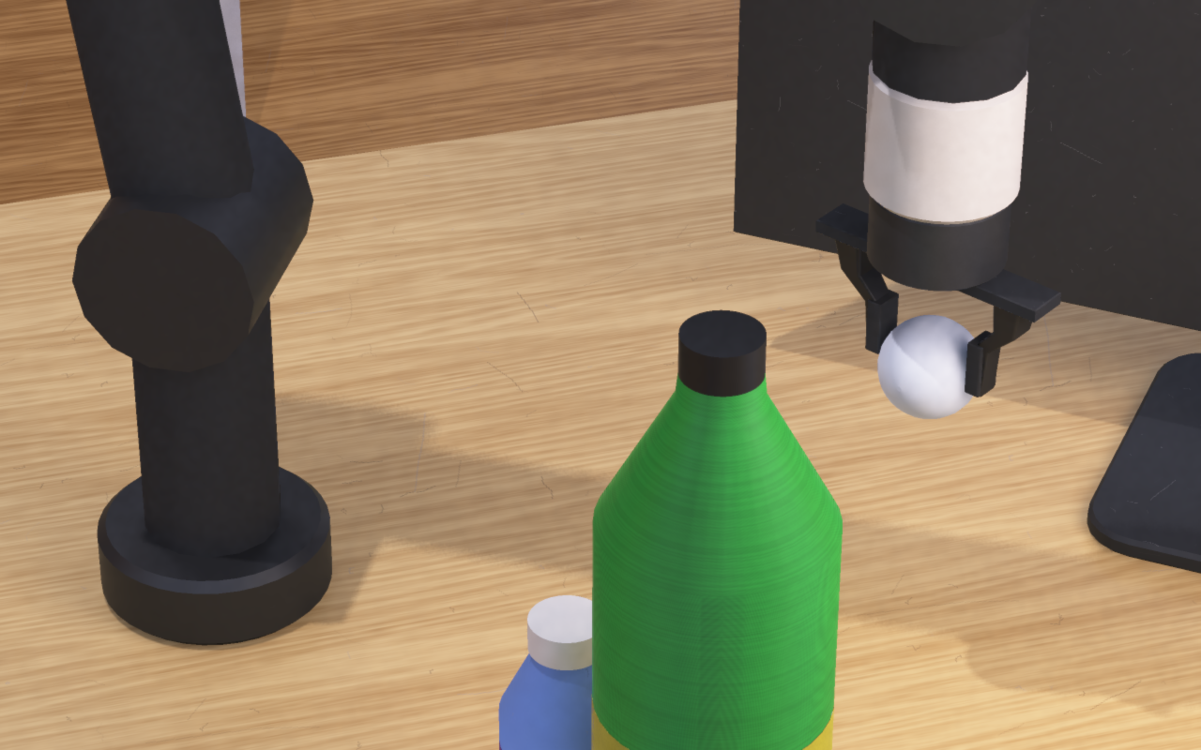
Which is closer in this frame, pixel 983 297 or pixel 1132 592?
pixel 983 297

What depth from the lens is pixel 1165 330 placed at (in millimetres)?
1827

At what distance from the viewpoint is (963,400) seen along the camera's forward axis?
4.894 feet

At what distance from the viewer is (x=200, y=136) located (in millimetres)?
1497

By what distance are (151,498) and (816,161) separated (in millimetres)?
354

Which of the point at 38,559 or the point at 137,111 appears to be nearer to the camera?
the point at 137,111

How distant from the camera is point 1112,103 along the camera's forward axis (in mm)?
1641

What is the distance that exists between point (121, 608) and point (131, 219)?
0.204 metres

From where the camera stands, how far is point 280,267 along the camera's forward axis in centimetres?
154.6

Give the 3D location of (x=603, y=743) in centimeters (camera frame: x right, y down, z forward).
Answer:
(0.1, 13.3, 132.1)

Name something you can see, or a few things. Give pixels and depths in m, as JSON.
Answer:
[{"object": "ball", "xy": [925, 367], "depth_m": 1.481}]

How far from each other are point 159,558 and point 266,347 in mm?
110

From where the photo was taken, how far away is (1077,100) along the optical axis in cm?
164.7

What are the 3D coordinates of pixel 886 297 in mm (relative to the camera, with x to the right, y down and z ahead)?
(117, -32, 1502)

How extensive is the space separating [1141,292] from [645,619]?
0.493 meters

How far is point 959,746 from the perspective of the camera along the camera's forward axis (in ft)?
5.095

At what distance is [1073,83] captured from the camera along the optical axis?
1643 millimetres

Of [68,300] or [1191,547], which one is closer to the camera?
[1191,547]
